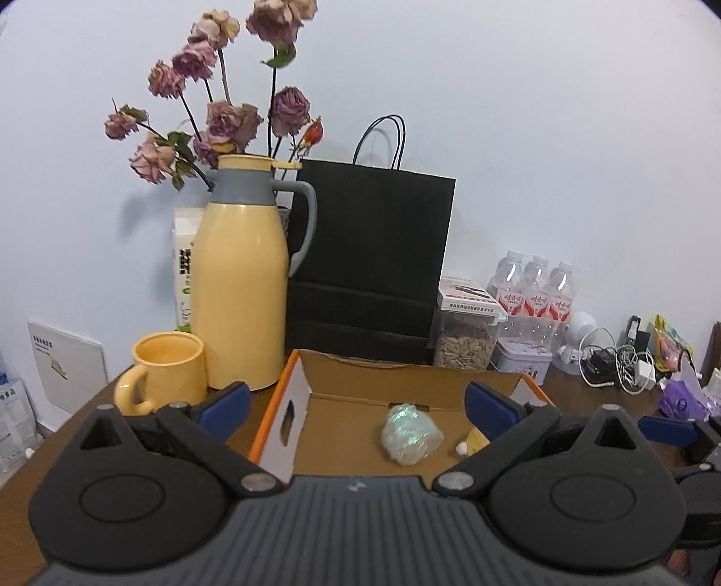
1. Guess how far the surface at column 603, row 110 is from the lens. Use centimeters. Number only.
52.0
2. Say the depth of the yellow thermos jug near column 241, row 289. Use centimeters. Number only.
40.1
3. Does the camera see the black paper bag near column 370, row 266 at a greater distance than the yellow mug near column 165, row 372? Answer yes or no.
Yes.
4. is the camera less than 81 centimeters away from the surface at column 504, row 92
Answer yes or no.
Yes.
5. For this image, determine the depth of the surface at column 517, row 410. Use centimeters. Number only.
10.0
